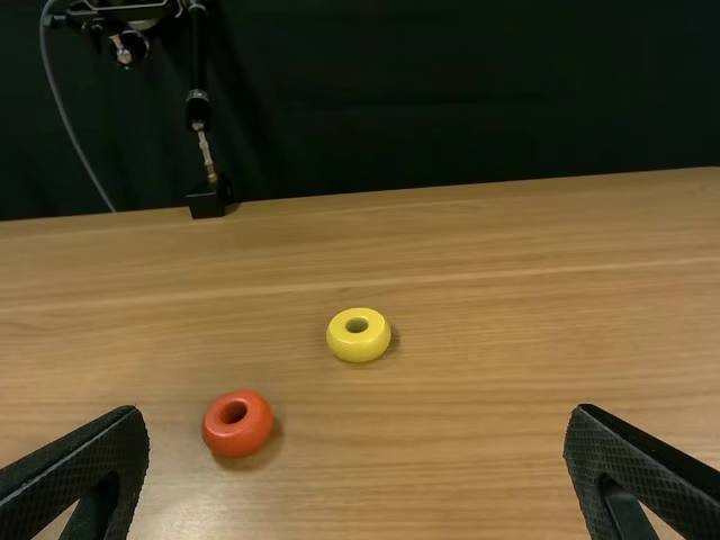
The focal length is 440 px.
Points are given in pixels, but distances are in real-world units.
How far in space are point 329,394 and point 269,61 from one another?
0.517 m

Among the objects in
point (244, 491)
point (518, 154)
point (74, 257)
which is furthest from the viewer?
point (518, 154)

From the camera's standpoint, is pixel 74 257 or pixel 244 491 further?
pixel 74 257

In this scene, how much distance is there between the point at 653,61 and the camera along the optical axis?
1.959 ft

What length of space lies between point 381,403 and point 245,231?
323 mm

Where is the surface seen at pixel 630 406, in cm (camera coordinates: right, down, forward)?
(17.4, 8.5, 27.1)

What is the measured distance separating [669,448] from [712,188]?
23.77 inches

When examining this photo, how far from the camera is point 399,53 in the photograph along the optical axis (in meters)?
0.612

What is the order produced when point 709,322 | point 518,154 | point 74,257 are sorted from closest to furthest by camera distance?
point 709,322, point 74,257, point 518,154

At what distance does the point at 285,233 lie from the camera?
20.77 inches

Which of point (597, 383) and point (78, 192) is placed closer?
point (597, 383)

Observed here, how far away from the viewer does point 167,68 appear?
0.627 m

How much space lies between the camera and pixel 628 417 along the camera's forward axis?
264mm

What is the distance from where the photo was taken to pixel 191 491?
25.1 cm

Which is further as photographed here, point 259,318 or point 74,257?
point 74,257

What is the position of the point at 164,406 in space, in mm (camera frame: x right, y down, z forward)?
(-134, 96, 309)

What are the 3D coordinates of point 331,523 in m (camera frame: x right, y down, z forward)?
(-0.011, 0.133, 0.228)

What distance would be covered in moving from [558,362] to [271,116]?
0.543 m

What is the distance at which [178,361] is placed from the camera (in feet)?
1.144

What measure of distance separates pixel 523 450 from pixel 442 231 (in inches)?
11.13

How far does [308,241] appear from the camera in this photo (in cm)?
50.4

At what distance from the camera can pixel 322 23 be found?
59.8 centimetres

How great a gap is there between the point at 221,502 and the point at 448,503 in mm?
126
